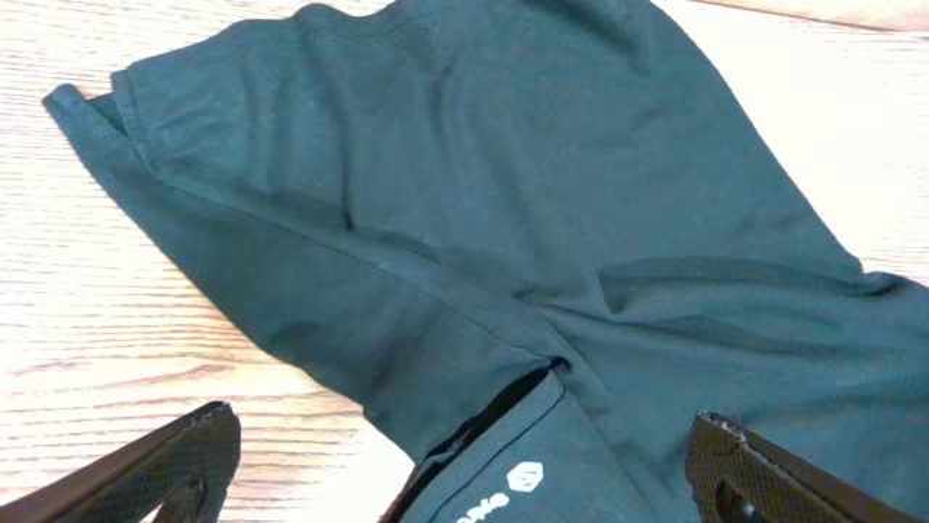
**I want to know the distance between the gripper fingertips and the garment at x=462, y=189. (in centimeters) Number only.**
20.7

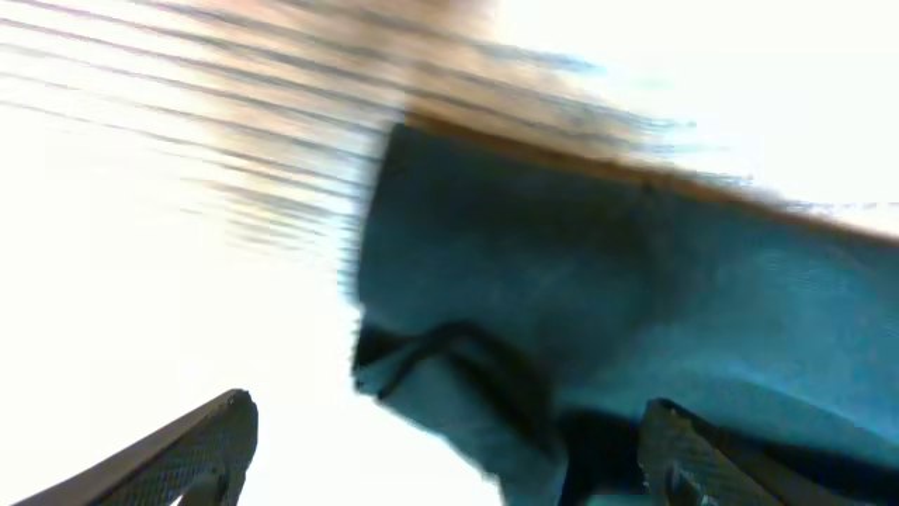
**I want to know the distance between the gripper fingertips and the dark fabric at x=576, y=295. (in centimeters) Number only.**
6.0

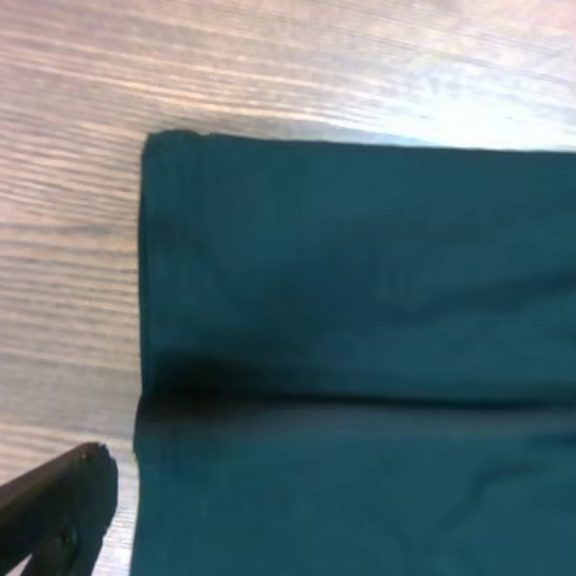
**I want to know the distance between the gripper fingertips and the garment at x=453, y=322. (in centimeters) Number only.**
24.2

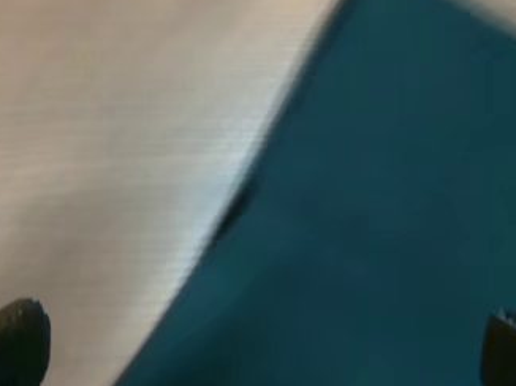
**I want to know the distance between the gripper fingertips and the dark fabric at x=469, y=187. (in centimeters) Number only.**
20.5

